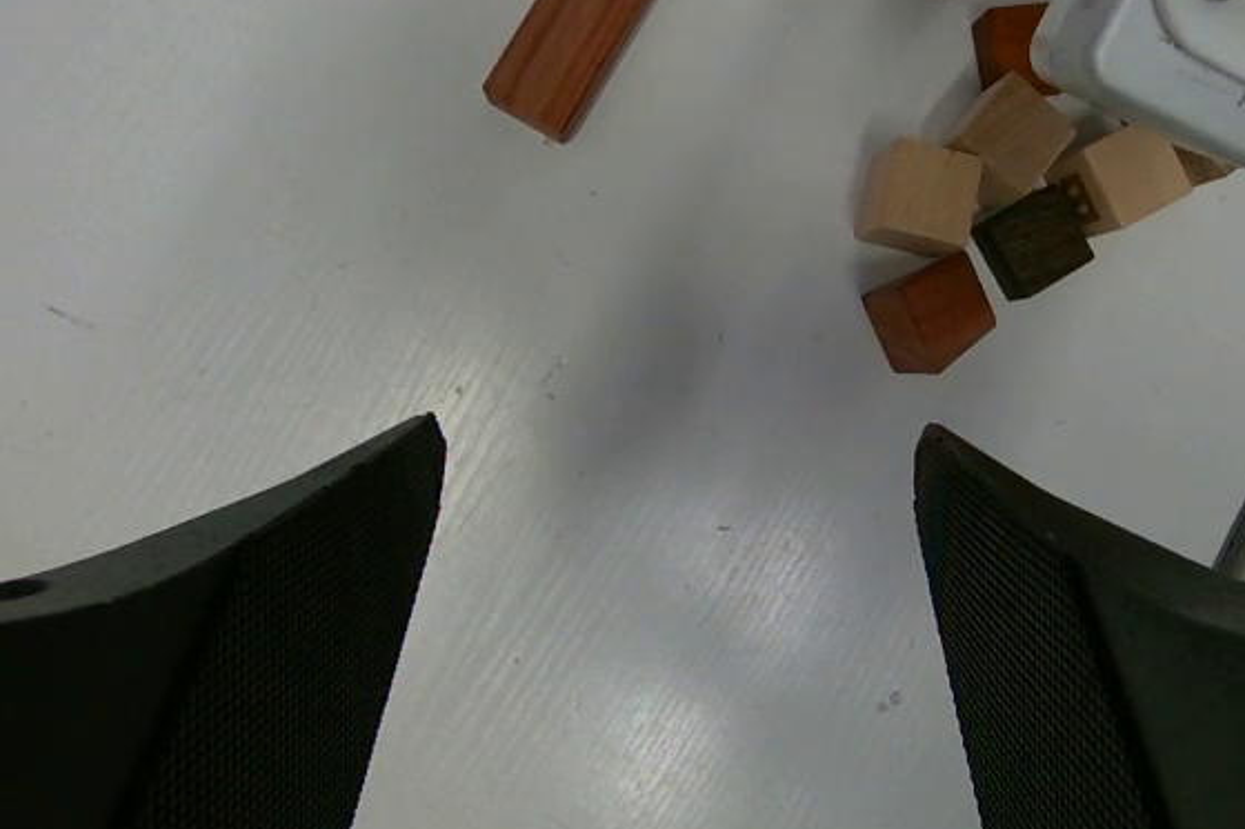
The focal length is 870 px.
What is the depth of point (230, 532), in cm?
9.3
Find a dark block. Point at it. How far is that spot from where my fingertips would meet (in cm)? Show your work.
Where the fingertips would meet: pixel (673, 438), depth ≈ 14.9 cm
Dark block: pixel (1034, 245), depth ≈ 29.4 cm
Forward = object depth − fingertip depth = 29.4 − 14.9 = 14.5 cm
Right of the fingertips ≈ 11.7 cm
Down from the fingertips ≈ -4.8 cm
Distance = √(forward² + right² + down²) = √(14.5² + 11.7² + (-4.8)²) = 19.2 cm
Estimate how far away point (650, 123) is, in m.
0.296
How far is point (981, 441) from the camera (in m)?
0.304
